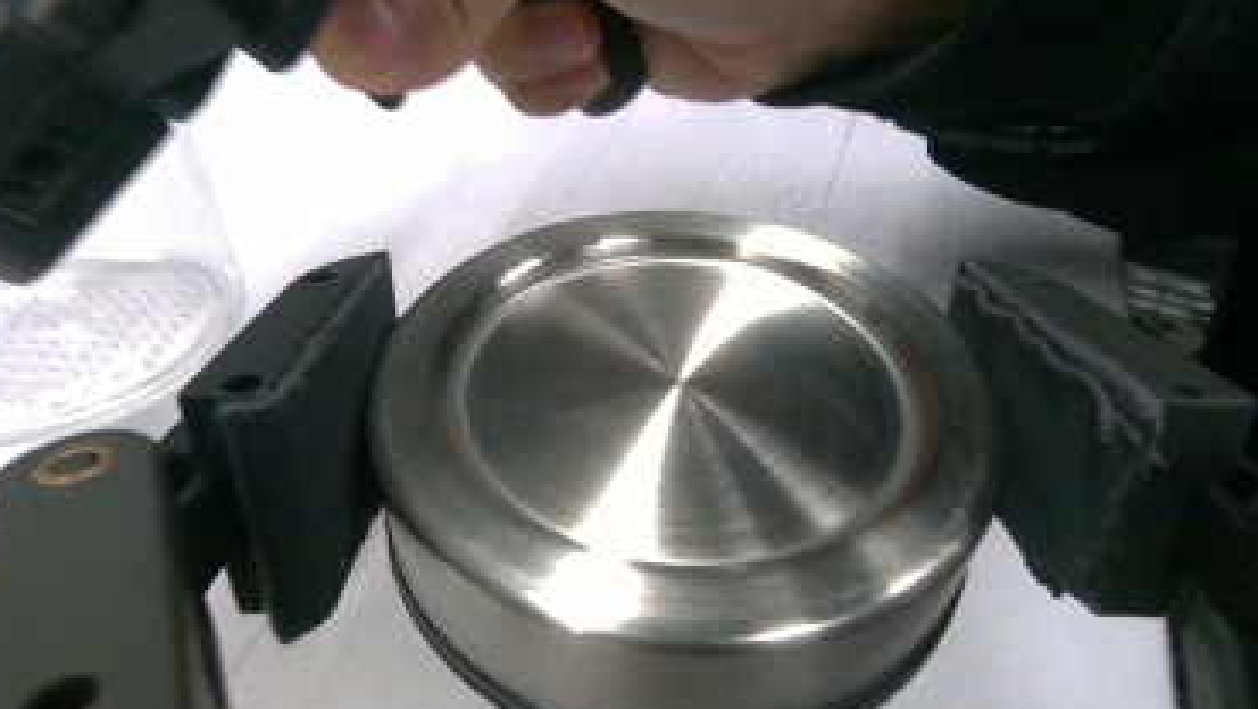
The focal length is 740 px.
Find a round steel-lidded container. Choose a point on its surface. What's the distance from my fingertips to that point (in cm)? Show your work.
Where the fingertips would meet: pixel (656, 339), depth: about 10.8 cm
Round steel-lidded container: pixel (680, 414), depth: about 8.8 cm
Ahead = object depth - fingertip depth = 8.8 - 10.8 = -2.0 cm
Right of the fingertips: about 0.2 cm
Down from the fingertips: about 1.0 cm
Straight-line distance = sqrt(ahead^2 + right^2 + down^2) = sqrt((-2.0)^2 + 0.2^2 + 1.0^2) = 2.2 cm
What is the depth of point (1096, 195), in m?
0.208
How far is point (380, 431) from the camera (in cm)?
8.5
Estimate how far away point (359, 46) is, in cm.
11.4
